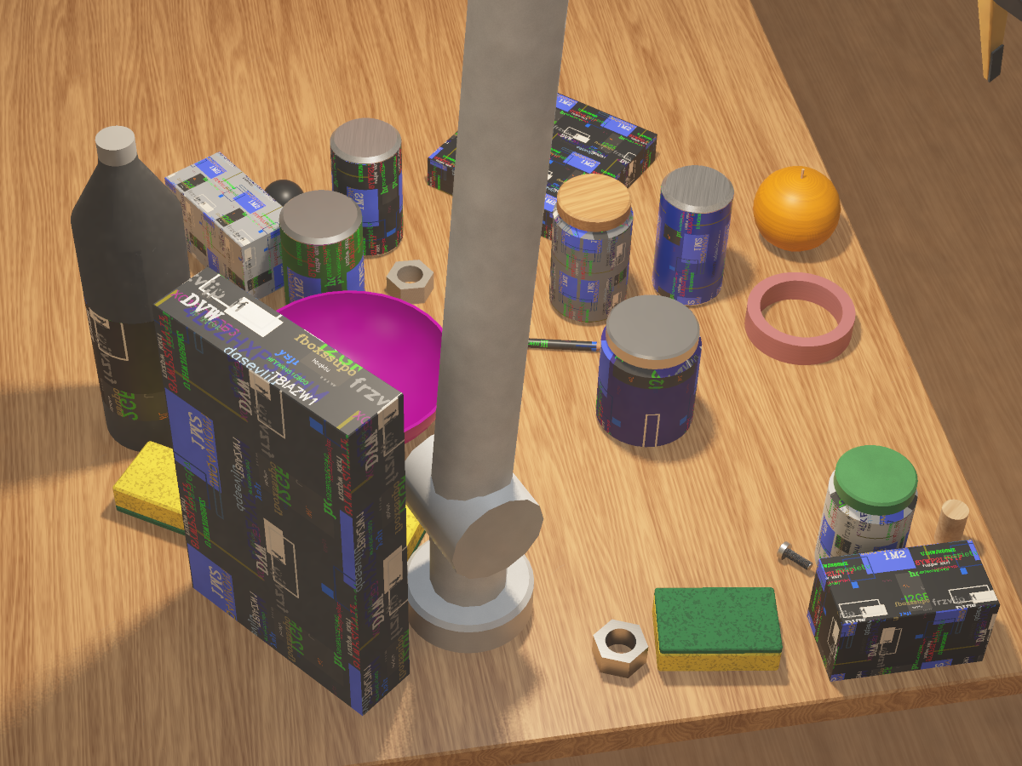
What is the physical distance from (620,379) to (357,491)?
0.393 metres

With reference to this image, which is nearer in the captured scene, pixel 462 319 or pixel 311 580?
pixel 462 319

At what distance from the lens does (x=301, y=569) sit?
1.478 m

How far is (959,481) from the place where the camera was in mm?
1732

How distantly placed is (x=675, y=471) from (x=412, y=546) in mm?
245

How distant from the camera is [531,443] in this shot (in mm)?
1751

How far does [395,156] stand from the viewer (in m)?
1.843

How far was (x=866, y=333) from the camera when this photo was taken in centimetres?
185.8

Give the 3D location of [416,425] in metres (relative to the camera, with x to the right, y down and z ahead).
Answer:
(-0.079, 0.036, 1.685)

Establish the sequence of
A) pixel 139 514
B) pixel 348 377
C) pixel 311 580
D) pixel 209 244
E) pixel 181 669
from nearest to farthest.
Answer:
pixel 348 377
pixel 311 580
pixel 181 669
pixel 139 514
pixel 209 244

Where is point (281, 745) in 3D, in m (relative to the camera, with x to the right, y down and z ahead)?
(-0.175, 0.276, 1.527)

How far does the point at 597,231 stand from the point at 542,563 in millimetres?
311

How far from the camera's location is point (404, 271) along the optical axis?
1.882 meters

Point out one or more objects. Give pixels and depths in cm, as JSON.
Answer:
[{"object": "can", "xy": [370, 179], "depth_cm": 184.3}]

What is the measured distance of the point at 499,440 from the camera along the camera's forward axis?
145.4 cm

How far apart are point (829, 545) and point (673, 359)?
20.2 cm

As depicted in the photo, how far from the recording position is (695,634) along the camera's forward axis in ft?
5.160

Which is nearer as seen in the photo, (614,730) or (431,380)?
(614,730)
